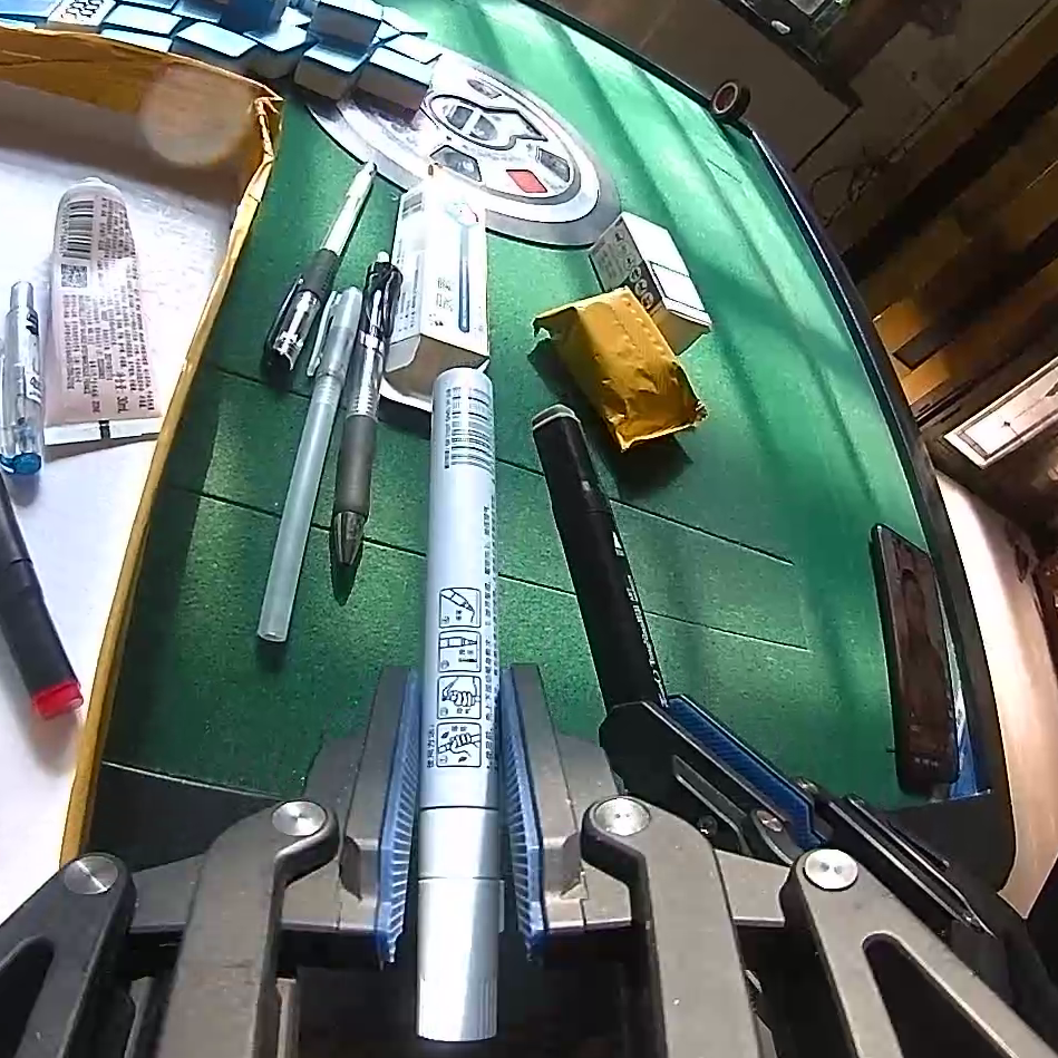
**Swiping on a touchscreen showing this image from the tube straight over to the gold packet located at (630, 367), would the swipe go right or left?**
Right

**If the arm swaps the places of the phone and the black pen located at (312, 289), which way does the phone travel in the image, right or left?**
Left

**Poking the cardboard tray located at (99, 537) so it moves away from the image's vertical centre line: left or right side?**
Right

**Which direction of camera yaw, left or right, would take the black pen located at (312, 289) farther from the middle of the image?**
Right

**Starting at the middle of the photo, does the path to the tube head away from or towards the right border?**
Away from

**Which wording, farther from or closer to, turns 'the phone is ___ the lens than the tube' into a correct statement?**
Farther from

